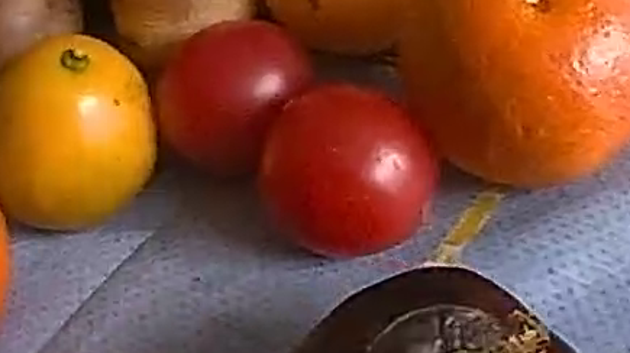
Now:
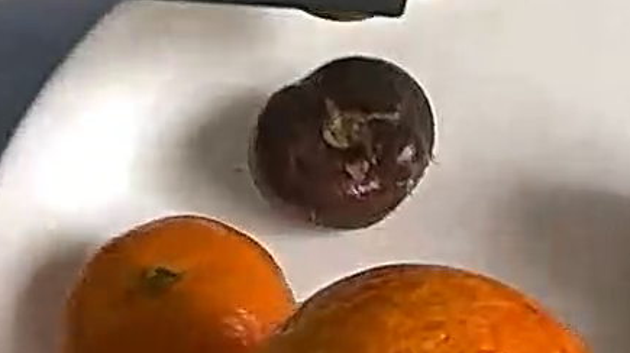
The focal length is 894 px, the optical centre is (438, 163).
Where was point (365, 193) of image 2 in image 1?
out of view
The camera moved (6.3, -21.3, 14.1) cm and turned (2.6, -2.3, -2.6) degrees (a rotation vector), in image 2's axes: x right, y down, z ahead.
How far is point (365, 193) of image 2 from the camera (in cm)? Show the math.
Same point in image 1: out of view, so can't triangulate
Depth by eye ≈ 18.5 cm
